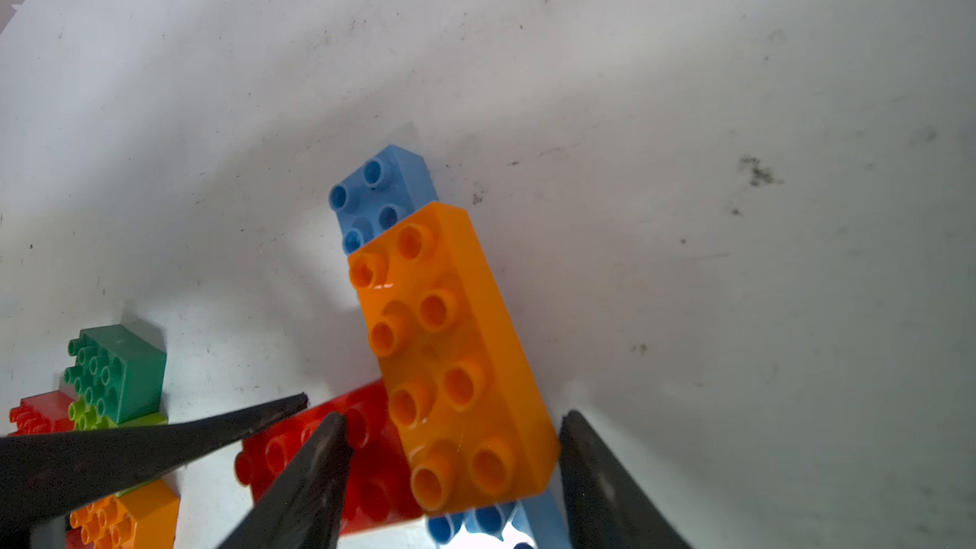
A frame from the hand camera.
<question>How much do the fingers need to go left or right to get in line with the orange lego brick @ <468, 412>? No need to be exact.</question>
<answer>Right 2 mm</answer>
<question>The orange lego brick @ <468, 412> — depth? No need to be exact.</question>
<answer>Approximately 82 mm</answer>
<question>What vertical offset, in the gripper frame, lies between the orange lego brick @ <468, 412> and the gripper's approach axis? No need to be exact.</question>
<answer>Up 16 mm</answer>
